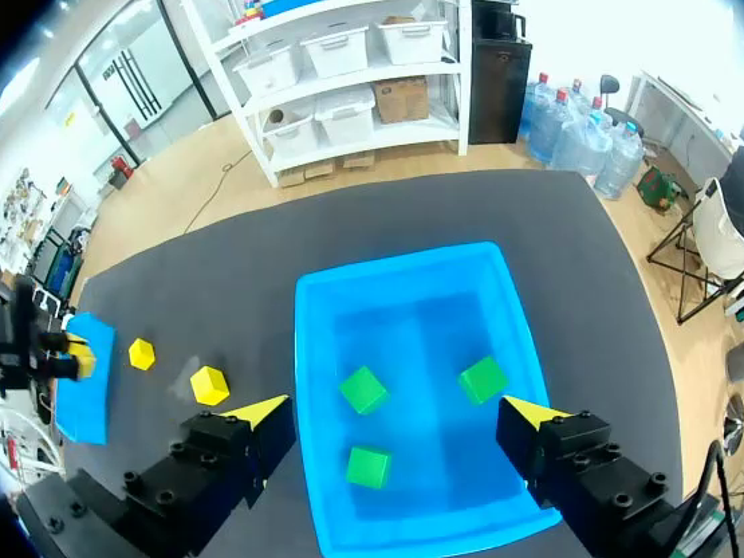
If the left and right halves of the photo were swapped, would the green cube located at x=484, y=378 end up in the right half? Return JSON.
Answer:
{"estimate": "no"}
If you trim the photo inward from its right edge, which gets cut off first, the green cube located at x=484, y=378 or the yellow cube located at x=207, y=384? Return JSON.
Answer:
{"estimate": "the green cube"}
